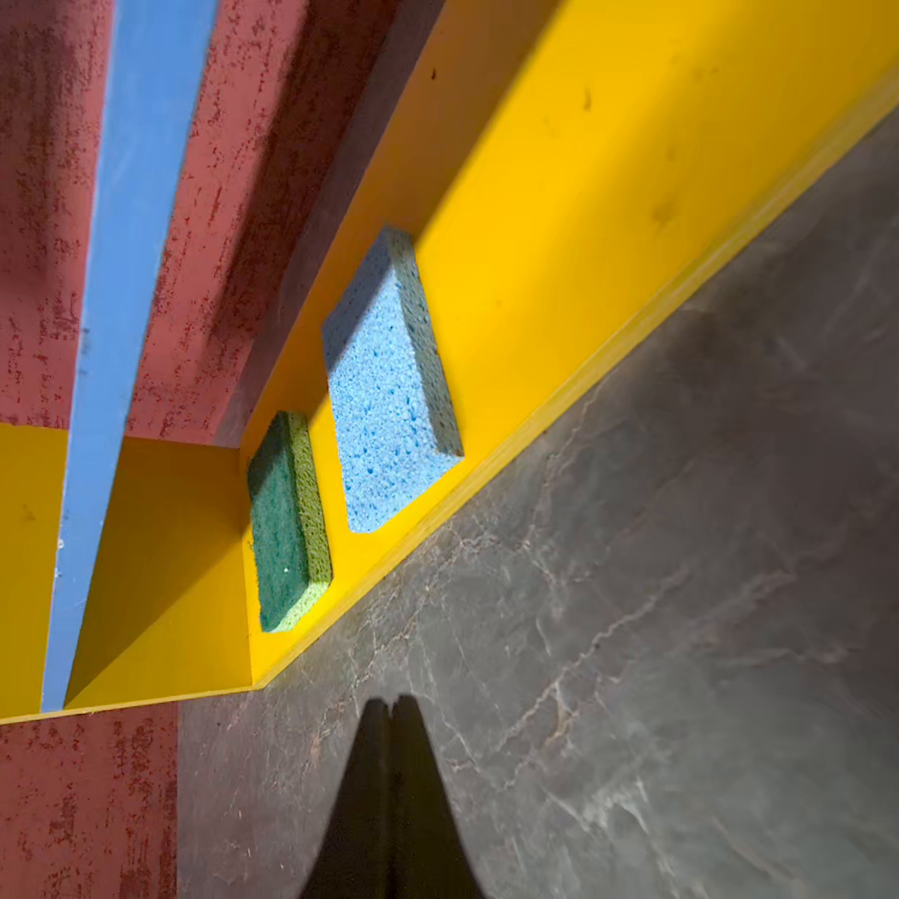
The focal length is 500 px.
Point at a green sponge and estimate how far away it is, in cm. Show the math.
Location: (289, 529)
Edges: (277, 413), (298, 620)
Span in the image = sqrt((298 - 277)^2 + (620 - 413)^2) = 208 px
Real span ≈ 12.1 cm
Depth = focal length * real span / span in the image = 500 * 12.1 / 208 = 29.1 cm
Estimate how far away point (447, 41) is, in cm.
23.4
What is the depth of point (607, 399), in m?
0.16
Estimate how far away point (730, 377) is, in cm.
13.0
